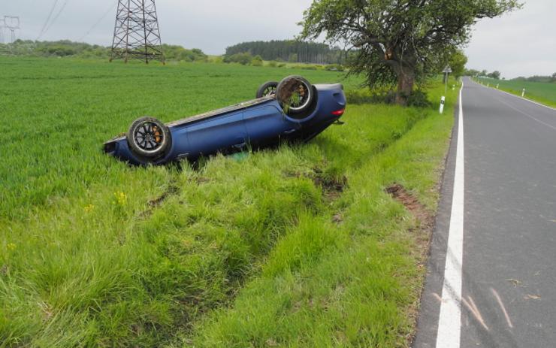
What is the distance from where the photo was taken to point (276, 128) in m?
6.29

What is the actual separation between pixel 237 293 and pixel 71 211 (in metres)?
2.15

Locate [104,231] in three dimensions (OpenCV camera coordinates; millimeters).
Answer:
(-1772, 592, 3486)

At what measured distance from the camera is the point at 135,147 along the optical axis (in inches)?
211

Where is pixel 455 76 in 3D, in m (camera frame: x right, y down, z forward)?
(35.65, -19.60, 68.38)

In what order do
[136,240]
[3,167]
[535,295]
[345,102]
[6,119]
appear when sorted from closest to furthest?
[535,295] → [136,240] → [3,167] → [345,102] → [6,119]

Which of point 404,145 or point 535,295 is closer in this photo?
point 535,295

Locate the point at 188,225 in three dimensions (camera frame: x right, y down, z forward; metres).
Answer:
(-1.01, 0.59, 3.85)

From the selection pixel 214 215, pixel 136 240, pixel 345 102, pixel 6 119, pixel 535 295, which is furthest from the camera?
pixel 6 119

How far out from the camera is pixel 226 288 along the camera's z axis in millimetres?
3332

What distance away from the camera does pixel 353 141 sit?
8289 millimetres

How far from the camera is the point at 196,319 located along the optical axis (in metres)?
2.97

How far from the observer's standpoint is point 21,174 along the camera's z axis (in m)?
4.59

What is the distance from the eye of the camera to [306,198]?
5.11 metres

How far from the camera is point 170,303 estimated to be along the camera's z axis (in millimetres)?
2943

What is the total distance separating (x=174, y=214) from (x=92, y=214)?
0.88 m

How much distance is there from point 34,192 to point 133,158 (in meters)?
1.64

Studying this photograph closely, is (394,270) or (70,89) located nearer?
(394,270)

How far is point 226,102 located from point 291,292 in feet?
41.2

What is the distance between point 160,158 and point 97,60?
228 feet

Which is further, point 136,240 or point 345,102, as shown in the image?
point 345,102

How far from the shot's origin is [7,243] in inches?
126

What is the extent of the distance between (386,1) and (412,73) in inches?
140
